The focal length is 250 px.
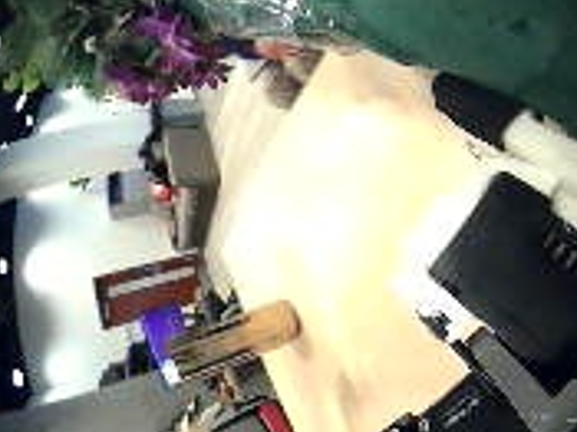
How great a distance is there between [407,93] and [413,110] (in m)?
0.023

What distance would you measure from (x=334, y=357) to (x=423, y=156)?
39.0cm

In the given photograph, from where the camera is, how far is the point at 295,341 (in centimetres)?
55.3

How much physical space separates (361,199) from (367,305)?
158 millimetres

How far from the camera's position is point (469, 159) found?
21.0 cm

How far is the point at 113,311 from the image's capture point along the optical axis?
3566 millimetres

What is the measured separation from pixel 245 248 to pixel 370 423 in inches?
22.10

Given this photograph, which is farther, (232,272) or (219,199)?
(219,199)

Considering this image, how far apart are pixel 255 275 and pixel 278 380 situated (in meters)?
0.358

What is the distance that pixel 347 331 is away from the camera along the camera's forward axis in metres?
0.387

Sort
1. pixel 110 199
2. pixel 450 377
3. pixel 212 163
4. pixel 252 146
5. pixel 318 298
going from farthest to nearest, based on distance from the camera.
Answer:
1. pixel 110 199
2. pixel 212 163
3. pixel 252 146
4. pixel 318 298
5. pixel 450 377

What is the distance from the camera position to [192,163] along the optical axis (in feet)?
10.001

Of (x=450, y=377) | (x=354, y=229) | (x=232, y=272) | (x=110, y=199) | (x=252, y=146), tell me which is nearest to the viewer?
(x=450, y=377)

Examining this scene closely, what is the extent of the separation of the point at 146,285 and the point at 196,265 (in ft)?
3.230

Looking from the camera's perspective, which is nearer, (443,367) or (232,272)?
(443,367)

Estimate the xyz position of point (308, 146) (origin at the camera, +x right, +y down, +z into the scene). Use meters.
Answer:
(0.032, -0.121, 0.435)

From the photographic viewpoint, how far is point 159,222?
4.592 metres

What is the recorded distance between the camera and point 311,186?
437mm

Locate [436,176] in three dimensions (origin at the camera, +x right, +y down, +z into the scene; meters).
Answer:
(0.157, -0.048, 0.243)

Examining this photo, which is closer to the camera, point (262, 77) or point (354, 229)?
point (354, 229)

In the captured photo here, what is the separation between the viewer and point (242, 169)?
251.7cm

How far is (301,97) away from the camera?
438 millimetres

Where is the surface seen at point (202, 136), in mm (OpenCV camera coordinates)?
(-1164, -1094, 3347)
